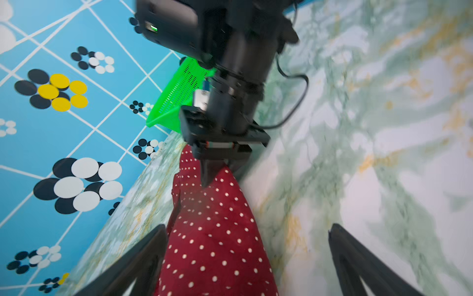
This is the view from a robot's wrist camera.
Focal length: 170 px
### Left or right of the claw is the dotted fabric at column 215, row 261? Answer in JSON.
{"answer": "left"}

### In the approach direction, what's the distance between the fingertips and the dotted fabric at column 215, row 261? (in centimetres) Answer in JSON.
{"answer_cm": 1.9}

